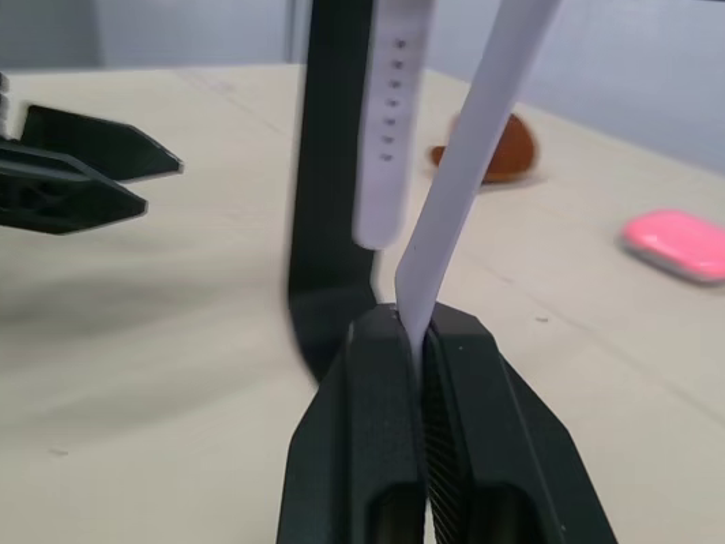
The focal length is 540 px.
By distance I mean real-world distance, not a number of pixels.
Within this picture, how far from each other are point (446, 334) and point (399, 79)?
0.474ft

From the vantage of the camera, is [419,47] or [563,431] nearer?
[563,431]

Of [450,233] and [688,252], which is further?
[688,252]

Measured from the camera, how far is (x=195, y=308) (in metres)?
0.27

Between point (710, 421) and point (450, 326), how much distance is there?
0.771 feet

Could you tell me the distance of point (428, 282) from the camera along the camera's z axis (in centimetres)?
7.9

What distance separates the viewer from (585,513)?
59 millimetres

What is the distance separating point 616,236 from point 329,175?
0.916 feet

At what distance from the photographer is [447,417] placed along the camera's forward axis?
64mm

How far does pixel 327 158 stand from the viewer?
0.22 metres

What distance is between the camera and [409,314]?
0.259ft

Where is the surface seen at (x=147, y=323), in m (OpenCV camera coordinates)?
(-0.102, 0.025, 0.253)

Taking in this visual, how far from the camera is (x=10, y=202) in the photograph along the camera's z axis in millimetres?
187

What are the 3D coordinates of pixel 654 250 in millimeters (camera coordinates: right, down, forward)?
(199, -15, 368)

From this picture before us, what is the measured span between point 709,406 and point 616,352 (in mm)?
47

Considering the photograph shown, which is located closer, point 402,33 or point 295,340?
point 402,33

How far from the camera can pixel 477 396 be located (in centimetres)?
6.6
